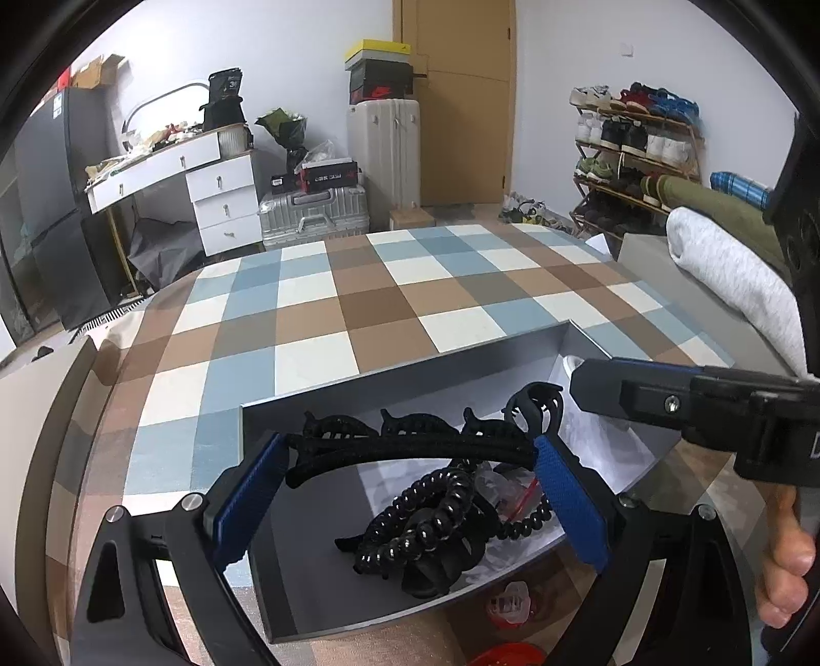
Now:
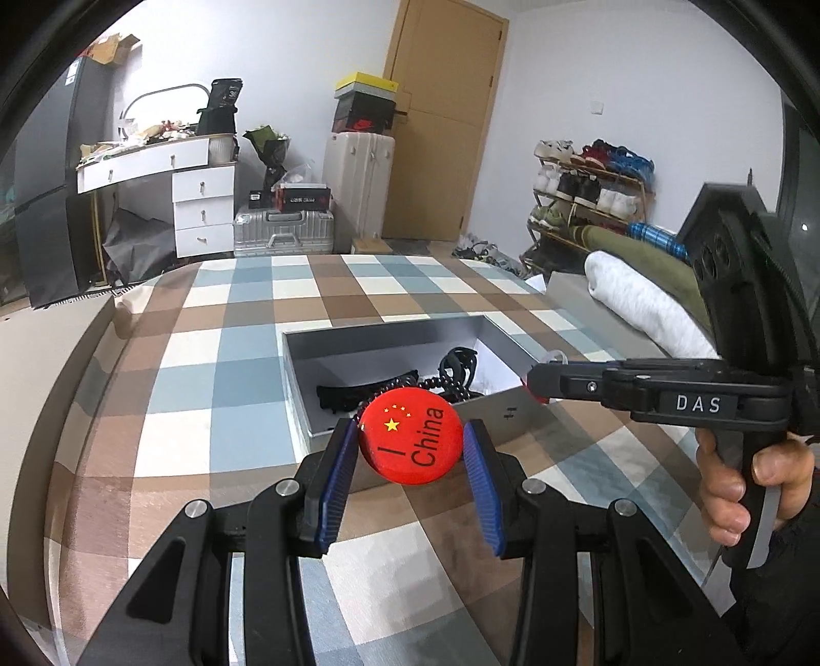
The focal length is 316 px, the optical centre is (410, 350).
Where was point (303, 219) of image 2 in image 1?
[331, 197]
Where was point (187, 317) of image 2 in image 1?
[175, 348]
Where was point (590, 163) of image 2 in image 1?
[632, 107]
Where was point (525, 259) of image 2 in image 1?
[575, 216]
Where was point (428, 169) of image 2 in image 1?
[459, 130]
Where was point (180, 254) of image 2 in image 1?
[208, 252]
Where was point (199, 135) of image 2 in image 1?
[206, 131]
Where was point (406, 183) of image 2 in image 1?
[439, 147]
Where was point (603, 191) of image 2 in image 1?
[651, 137]
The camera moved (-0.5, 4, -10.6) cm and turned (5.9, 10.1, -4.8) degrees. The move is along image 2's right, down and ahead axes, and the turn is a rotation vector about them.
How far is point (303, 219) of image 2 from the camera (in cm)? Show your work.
Match in image 1: (331, 197)
Lens distortion: too large to triangulate
Depth ≈ 128.9 cm
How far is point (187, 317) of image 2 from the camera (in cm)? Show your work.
Match in image 1: (175, 348)
Lens distortion: too large to triangulate
Depth ≈ 31.2 cm
